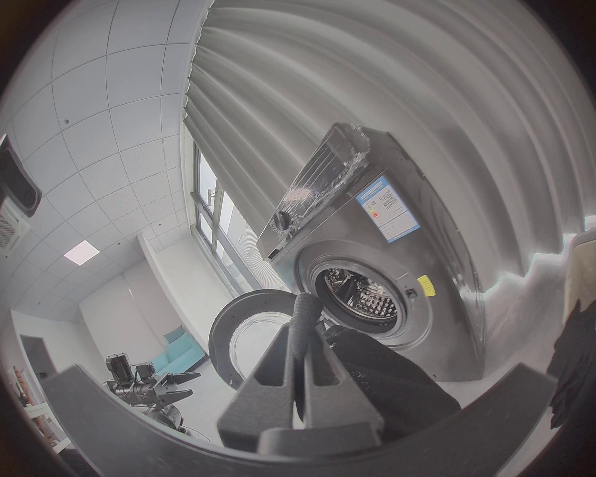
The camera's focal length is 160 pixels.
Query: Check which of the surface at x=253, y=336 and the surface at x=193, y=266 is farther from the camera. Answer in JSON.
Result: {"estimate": "surface at x=193, y=266"}
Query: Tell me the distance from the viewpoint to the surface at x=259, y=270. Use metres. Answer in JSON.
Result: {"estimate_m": 2.6}
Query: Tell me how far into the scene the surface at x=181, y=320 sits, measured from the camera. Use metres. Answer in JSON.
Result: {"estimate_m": 3.0}
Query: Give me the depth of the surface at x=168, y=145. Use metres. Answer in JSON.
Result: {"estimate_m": 1.7}
